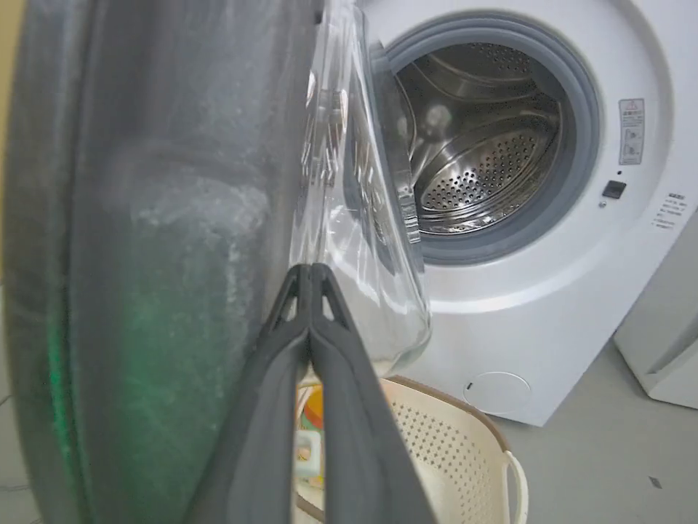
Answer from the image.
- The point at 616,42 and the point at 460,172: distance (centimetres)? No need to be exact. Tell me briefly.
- Roughly 44 centimeters.
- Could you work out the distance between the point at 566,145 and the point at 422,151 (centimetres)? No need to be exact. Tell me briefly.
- It's about 41 centimeters.
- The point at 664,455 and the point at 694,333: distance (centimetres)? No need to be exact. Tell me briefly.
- That's roughly 26 centimeters.
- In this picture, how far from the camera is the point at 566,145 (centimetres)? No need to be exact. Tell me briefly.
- Its depth is about 48 centimeters.
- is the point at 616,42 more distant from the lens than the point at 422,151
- No
